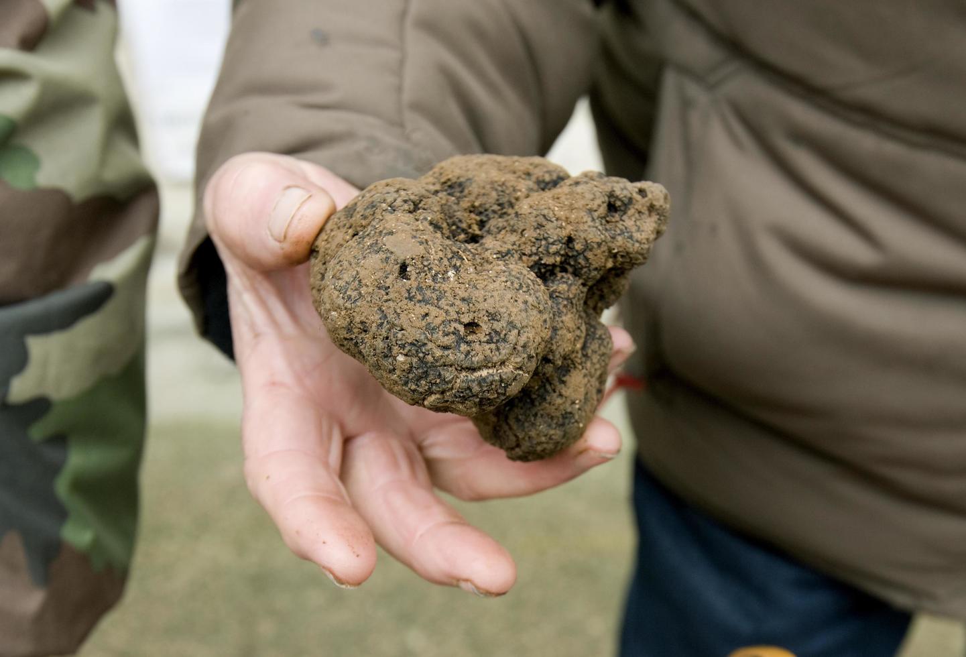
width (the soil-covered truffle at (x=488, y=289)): 8.3 cm
